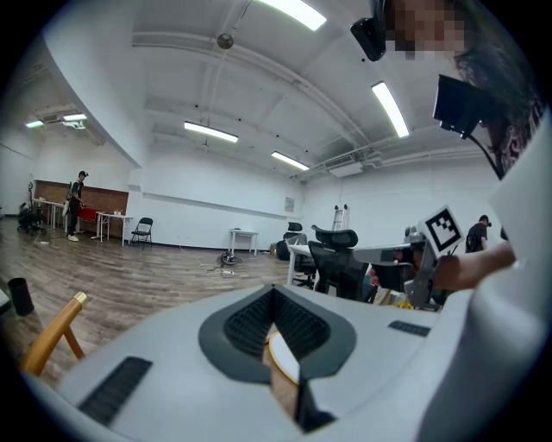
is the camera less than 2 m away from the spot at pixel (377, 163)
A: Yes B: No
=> B
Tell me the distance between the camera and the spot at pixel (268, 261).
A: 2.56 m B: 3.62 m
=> B
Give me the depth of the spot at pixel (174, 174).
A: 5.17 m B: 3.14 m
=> B
